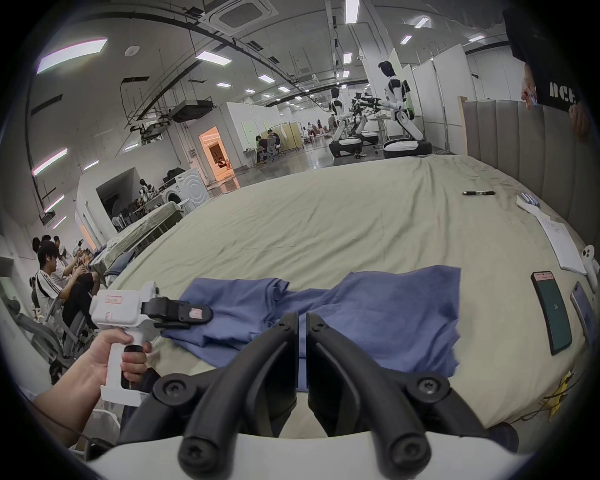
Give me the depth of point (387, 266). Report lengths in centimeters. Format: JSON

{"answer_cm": 28}

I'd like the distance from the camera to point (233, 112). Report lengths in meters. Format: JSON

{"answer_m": 5.77}

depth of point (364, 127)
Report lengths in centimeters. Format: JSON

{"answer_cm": 425}

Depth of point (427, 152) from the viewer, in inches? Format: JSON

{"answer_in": 71}

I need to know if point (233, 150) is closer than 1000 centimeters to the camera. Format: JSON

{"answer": true}

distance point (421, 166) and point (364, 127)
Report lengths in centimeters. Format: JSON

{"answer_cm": 481}

